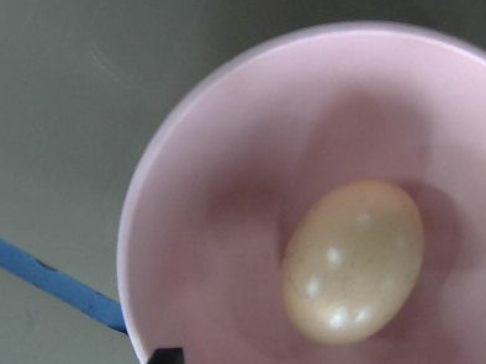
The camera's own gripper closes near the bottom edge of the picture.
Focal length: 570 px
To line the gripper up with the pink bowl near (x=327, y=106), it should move 0.7 centimeters to the left and 7.0 centimeters up.
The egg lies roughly 3.0 centimeters from the fingertips.
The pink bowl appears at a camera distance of 18.5 centimeters.
